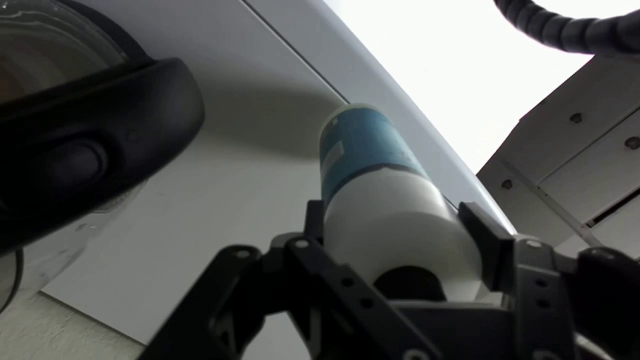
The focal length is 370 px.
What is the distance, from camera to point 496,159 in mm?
1158

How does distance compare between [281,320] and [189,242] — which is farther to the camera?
[281,320]

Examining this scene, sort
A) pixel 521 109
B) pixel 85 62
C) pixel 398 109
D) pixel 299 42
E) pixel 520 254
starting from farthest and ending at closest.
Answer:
pixel 521 109
pixel 398 109
pixel 299 42
pixel 85 62
pixel 520 254

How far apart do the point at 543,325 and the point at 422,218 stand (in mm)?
59

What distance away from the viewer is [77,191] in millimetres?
115

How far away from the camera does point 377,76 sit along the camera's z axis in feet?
0.937

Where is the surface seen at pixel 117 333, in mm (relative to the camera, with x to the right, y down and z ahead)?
(-230, 170, 412)

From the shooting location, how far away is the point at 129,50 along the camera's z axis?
0.246 meters

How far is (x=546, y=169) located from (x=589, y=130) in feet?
0.461

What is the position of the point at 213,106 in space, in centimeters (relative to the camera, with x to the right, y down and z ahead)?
(-8.6, -6.0, 29.2)

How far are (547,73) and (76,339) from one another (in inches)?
29.17

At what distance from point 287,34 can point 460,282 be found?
212mm

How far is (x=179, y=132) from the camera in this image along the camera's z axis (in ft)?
0.483

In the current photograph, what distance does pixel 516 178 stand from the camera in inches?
41.66

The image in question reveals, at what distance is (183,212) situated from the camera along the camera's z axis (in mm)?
337

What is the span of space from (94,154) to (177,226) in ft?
0.793

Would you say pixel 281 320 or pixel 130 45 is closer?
pixel 130 45

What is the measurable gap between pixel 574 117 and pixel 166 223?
1103mm

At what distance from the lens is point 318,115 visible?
11.75 inches

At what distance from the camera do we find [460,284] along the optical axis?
0.447 feet

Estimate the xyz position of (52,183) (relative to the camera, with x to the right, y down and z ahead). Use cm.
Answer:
(-8.1, 0.1, 11.0)

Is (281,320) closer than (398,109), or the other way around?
(398,109)

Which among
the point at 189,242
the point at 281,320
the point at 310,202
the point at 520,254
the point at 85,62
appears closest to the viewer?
the point at 520,254
